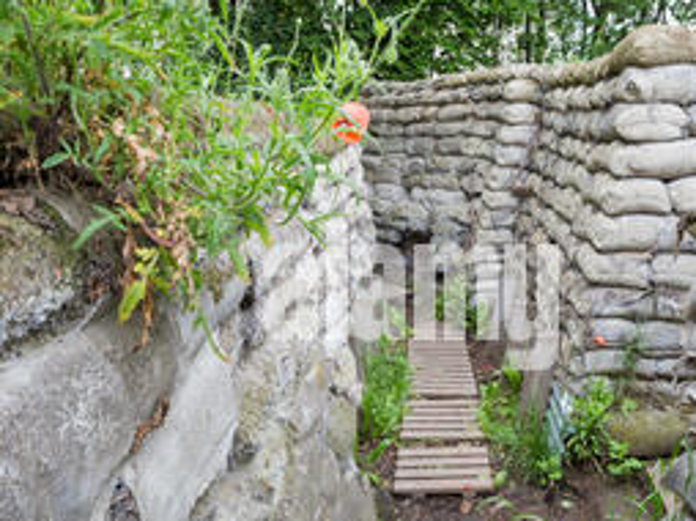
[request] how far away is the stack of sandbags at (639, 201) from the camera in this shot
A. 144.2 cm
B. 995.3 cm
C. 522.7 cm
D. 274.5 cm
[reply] D
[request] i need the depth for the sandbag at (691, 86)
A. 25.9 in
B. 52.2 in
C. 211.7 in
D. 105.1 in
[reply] D
